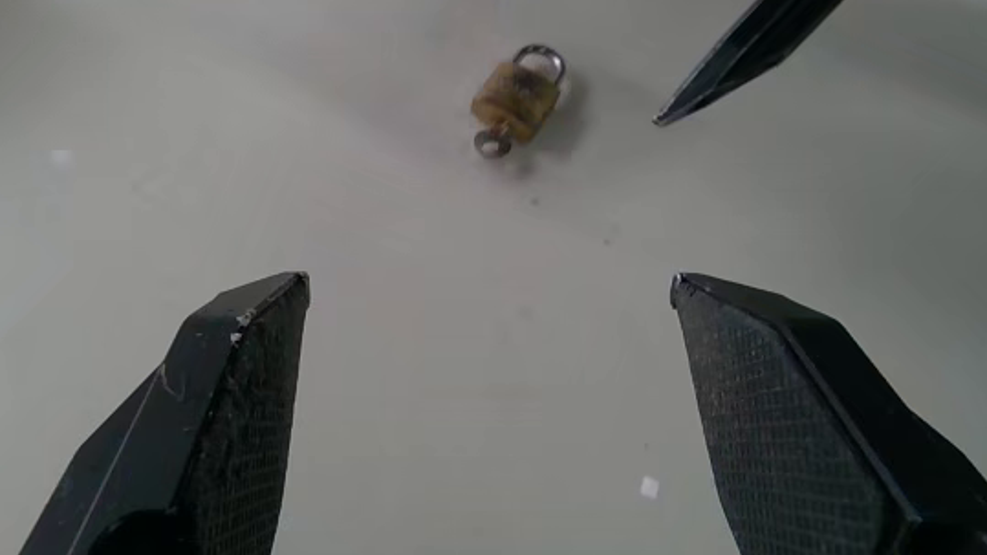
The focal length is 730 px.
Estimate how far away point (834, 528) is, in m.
0.064
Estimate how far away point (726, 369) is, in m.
0.087
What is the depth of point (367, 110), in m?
0.238
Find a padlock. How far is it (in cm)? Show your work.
Position in the image: (520, 97)
Edge pixels: (486, 79), (544, 120)
Size in pixels = sqrt((544 - 486)^2 + (120 - 79)^2) = 71 px
True size: about 2.4 cm
Depth = focal length * true size / size in pixels = 730 * 2.4 / 71 = 24.7 cm
